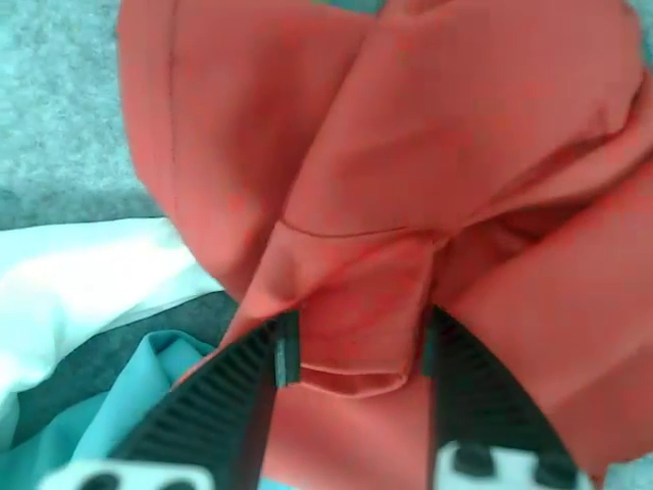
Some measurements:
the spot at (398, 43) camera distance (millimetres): 125
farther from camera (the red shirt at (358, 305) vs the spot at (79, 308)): spot at (79, 308)
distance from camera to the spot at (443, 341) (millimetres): 110
